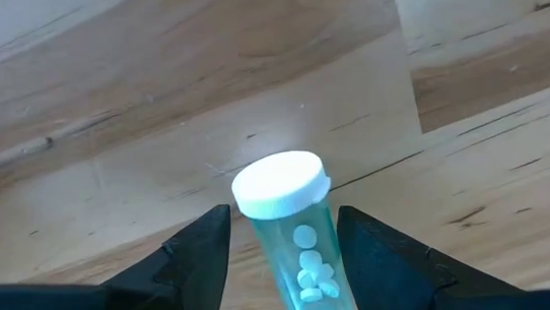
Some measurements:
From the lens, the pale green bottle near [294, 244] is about 3.9 in away.
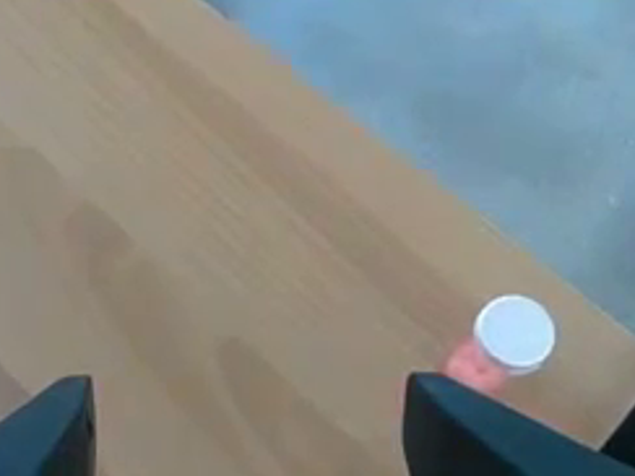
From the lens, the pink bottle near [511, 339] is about 12.0 in away.
